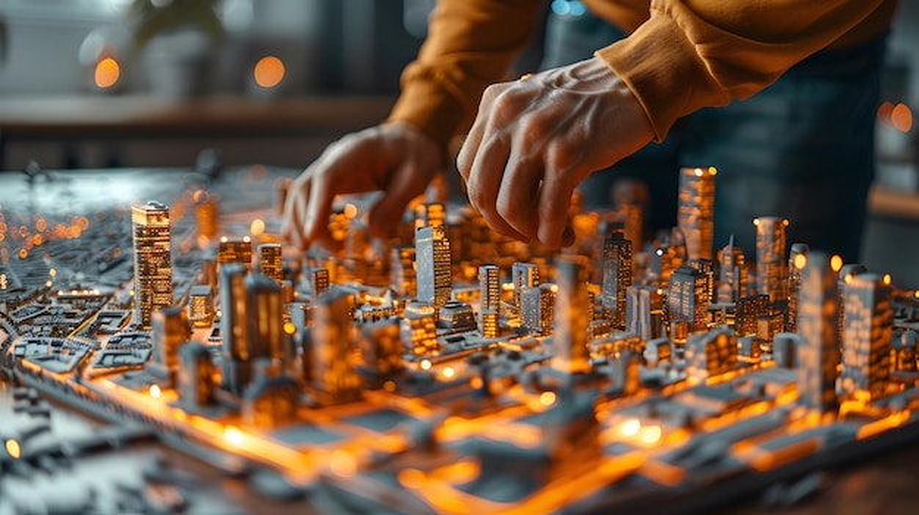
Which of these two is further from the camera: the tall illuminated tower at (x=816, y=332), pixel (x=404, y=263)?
pixel (x=404, y=263)

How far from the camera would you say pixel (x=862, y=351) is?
roughly 1057 mm

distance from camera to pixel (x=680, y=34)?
roughly 1195 mm

